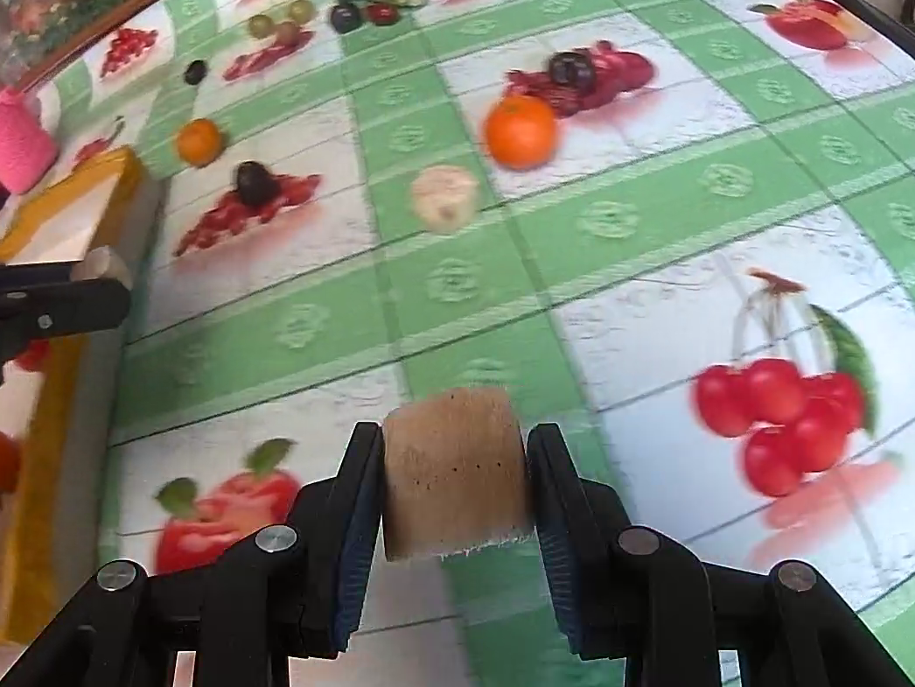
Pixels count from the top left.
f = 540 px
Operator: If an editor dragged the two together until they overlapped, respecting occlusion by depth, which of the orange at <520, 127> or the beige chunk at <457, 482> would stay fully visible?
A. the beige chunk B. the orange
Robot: A
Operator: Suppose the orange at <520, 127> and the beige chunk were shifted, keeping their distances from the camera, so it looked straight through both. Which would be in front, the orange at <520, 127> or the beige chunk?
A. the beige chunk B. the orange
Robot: A
